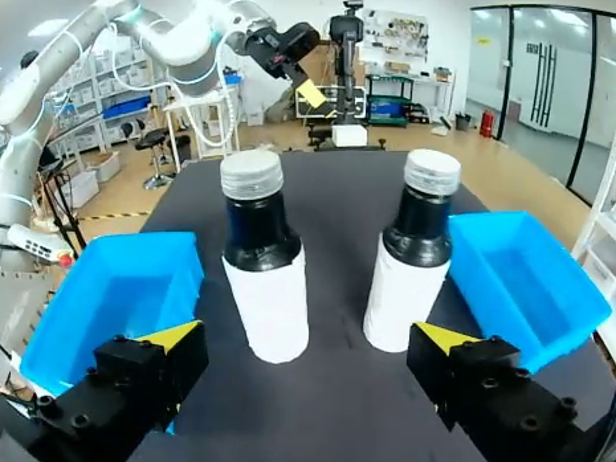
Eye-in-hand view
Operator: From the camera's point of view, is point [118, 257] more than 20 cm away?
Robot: Yes
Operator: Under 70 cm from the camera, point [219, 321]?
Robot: Yes
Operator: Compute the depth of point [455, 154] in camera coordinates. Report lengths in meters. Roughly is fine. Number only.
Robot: 2.84
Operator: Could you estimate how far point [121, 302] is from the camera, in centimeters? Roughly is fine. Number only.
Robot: 31
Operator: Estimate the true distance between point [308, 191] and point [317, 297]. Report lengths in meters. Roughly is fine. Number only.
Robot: 0.27
